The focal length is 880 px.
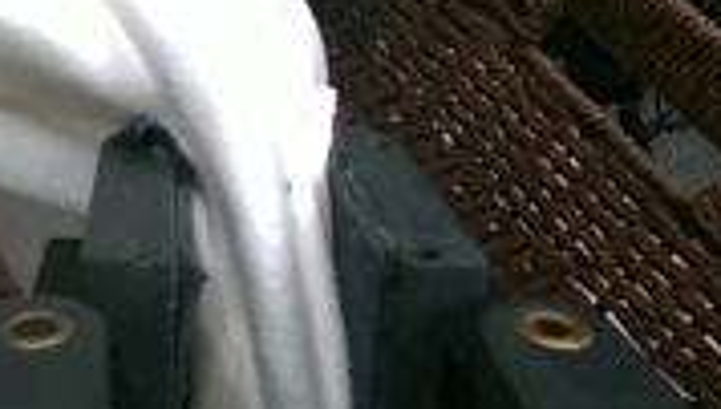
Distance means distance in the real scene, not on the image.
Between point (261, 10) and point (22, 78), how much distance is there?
29 millimetres

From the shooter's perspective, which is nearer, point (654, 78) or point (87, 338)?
point (87, 338)

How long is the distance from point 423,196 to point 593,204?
27.8 centimetres

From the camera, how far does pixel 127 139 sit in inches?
3.86

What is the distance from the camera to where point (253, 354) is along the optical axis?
0.090 metres

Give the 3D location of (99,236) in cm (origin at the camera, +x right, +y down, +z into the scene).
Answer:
(-2.4, 0.3, 7.7)

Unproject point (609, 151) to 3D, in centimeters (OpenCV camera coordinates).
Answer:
(8.8, -2.0, 34.8)

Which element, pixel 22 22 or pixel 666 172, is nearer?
pixel 22 22

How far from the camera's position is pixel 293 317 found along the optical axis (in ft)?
0.294

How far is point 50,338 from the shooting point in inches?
2.61

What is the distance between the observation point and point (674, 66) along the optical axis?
321 millimetres

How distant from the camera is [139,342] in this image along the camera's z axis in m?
0.076

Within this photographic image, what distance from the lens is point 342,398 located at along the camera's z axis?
0.090 m

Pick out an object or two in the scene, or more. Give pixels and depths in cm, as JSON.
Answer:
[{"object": "white cloth", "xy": [127, 22], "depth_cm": 9.0}]

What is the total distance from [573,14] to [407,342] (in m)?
0.280

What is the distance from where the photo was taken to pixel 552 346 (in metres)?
0.074

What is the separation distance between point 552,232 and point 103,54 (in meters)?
0.301

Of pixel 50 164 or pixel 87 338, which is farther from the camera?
pixel 50 164
